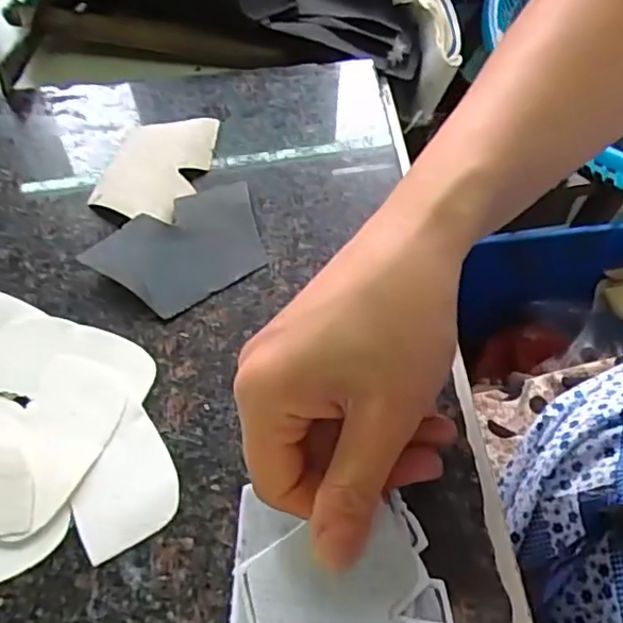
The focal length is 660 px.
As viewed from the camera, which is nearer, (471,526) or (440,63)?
(471,526)

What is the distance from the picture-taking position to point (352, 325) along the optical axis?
0.769ft

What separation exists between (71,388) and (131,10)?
1.043ft

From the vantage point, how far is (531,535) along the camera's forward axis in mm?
371

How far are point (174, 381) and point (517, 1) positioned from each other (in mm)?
828

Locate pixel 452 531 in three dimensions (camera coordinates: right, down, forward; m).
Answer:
(0.059, 0.091, 0.275)

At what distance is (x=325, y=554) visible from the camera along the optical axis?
24.1 cm

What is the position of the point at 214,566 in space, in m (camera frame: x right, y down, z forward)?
(-0.040, 0.104, 0.270)

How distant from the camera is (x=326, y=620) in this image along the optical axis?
0.240 metres

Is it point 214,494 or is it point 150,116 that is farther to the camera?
point 150,116

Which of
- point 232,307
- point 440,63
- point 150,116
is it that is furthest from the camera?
point 440,63

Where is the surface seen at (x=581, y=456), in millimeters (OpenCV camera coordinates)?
(152, 82, 374)

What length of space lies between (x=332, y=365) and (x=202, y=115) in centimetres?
25.4

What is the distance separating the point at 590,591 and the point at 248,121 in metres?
0.330

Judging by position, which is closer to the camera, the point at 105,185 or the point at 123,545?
the point at 123,545

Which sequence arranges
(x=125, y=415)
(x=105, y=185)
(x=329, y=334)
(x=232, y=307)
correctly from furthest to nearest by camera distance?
1. (x=105, y=185)
2. (x=232, y=307)
3. (x=125, y=415)
4. (x=329, y=334)

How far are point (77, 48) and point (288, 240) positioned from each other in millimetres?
254

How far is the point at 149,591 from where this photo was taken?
265mm

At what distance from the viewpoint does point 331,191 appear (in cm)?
38.7

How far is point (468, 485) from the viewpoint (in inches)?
11.21

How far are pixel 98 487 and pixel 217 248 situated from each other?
136 mm

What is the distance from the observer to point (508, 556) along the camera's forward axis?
0.294m

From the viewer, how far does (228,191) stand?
1.256ft
